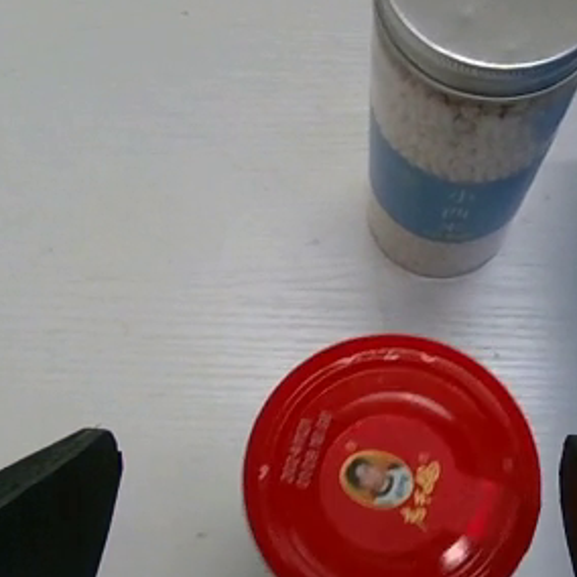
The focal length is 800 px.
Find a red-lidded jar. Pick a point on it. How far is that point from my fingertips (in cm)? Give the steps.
Where the fingertips would meet: at (333, 451), depth ≈ 14.9 cm
Red-lidded jar: at (389, 466), depth ≈ 17.6 cm
Forward = object depth - fingertip depth = 17.6 - 14.9 = 2.7 cm
Right of the fingertips ≈ 1.1 cm
Down from the fingertips ≈ 0.6 cm
Total distance = sqrt(forward^2 + right^2 + down^2) = sqrt(2.7^2 + 1.1^2 + 0.6^2) = 3.0 cm
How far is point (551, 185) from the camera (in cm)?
33.6
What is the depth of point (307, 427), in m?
0.177
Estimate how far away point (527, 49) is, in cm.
18.4
